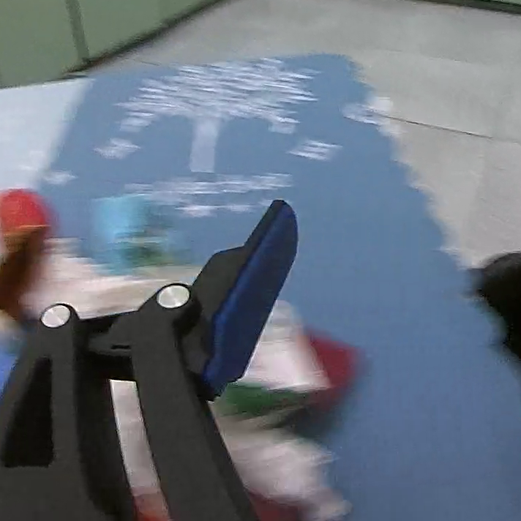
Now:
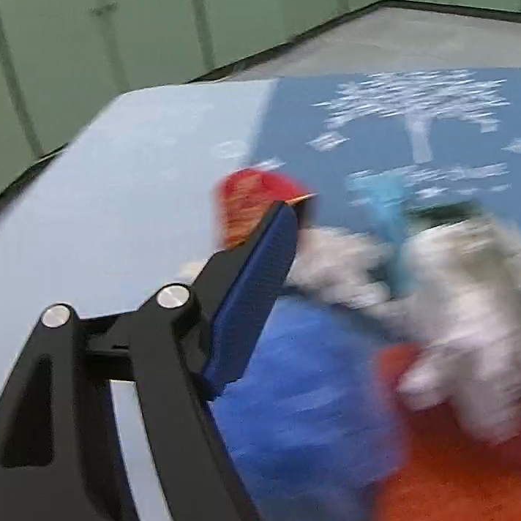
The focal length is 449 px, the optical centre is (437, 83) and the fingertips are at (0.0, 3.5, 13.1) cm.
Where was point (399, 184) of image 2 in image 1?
[145, 207]
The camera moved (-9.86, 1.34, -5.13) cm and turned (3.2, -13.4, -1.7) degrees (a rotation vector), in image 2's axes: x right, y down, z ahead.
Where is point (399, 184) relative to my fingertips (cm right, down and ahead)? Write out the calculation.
In image 1: (145, 207)
Lens distortion: too large to triangulate
Estimated depth ~ 29.8 cm
Right of the camera = (x - centre x) * depth / focal length = (399 - 437) * 29.8 / 449 = -2.5 cm
Down from the camera = (y - centre y) * depth / focal length = (184 - 83) * 29.8 / 449 = 6.7 cm
From the fingertips = (right, down, depth) - fingertips = (-2.5, 6.7, 29.8) - (0.0, 3.5, 13.1) = (-2.5, 3.2, 16.7) cm
If I closed now, would that point be between the fingertips? no
